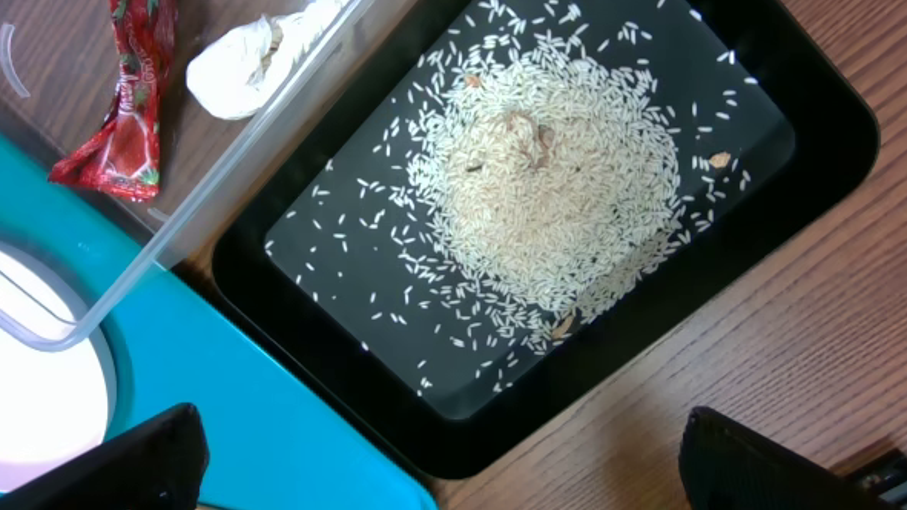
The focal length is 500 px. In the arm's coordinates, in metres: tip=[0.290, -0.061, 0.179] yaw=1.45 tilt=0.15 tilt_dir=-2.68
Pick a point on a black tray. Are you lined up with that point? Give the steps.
Black tray: pixel (804, 142)
Spot straight below the gripper: (470, 214)
Gap right in the image ≈ 0.161 m
Gap up in the image ≈ 0.041 m
Image right, in the arm's axes = (cos(yaw), sin(yaw)) = (cos(1.45), sin(1.45)) = (0.121, 0.993)
Image up, in the arm's axes = (-sin(yaw), cos(yaw)) = (-0.993, 0.121)
Move = gap right · image right + gap up · image up = 0.161 · (0.121, 0.993) + 0.041 · (-0.993, 0.121) = (-0.021, 0.165) m
New position = tip + move = (0.290, -0.061) + (-0.021, 0.165) = (0.269, 0.104) m
Length of the move = √((-0.021)² + 0.165²) = 0.166 m
Lined up (within 0.02 m)? 0.166 ≥ 0.02, so no
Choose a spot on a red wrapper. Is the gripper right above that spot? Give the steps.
Red wrapper: pixel (112, 166)
Spot straight below the gripper: (470, 214)
Gap right in the image ≈ -0.200 m
Gap up in the image ≈ 0.022 m
Image right, in the arm's axes = (cos(yaw), sin(yaw)) = (cos(1.45), sin(1.45)) = (0.121, 0.993)
Image up, in the arm's axes = (-sin(yaw), cos(yaw)) = (-0.993, 0.121)
Move = gap right · image right + gap up · image up = -0.200 · (0.121, 0.993) + 0.022 · (-0.993, 0.121) = (-0.046, -0.196) m
New position = tip + move = (0.290, -0.061) + (-0.046, -0.196) = (0.244, -0.257) m
Length of the move = √((-0.046)² + (-0.196)²) = 0.201 m
Lined up (within 0.02 m)? 0.201 ≥ 0.02, so no
